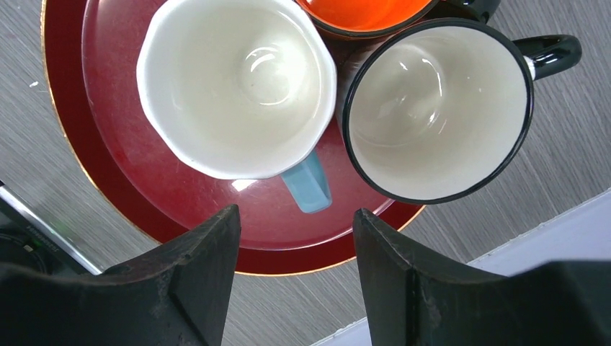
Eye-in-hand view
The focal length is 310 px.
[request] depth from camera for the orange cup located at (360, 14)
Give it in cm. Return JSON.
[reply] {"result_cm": 22}
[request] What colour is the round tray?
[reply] The tray is dark red with a thin gold-coloured edge.
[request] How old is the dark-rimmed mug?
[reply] I can't tell the mug's age from a photo.
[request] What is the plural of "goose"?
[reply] The plural of "goose" is "geese".
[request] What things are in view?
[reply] There are three cups, a round tray they sit on, a grey surface beneath it, and two black gripper fingers.
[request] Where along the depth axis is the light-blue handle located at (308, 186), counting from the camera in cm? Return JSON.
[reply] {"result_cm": 16}
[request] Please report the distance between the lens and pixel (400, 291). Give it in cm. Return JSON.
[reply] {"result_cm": 8}
